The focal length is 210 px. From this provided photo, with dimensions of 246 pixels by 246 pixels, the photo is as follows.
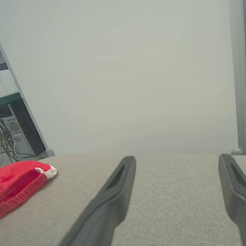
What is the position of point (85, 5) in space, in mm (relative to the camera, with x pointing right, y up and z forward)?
(-116, 379, 707)

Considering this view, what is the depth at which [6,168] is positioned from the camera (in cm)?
56.4

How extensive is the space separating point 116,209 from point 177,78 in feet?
2.01

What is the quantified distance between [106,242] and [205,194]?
244mm

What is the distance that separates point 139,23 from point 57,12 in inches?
11.86

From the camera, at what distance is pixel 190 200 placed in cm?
27.8

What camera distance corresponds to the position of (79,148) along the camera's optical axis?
989 mm

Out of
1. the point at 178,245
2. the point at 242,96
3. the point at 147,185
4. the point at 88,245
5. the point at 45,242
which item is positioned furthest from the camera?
the point at 242,96

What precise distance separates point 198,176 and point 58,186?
282mm

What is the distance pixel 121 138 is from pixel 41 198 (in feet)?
1.50

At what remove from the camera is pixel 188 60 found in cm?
60.6

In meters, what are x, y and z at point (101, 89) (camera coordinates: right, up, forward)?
(-0.074, 0.125, 0.804)

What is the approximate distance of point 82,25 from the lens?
73.9 centimetres

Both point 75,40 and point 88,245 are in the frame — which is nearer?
point 88,245

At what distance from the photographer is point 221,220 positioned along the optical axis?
0.23 m

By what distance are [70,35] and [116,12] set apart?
0.20 m

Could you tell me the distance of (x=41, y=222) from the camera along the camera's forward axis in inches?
13.82

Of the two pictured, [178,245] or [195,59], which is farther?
[195,59]

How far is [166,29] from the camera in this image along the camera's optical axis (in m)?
0.61

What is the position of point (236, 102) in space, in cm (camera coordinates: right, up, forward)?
(34.3, 6.5, 57.3)

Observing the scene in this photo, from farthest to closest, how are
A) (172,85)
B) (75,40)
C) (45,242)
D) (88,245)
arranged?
(75,40)
(172,85)
(45,242)
(88,245)

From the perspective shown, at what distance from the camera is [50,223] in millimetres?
342

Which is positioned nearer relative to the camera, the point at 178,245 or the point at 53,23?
the point at 178,245
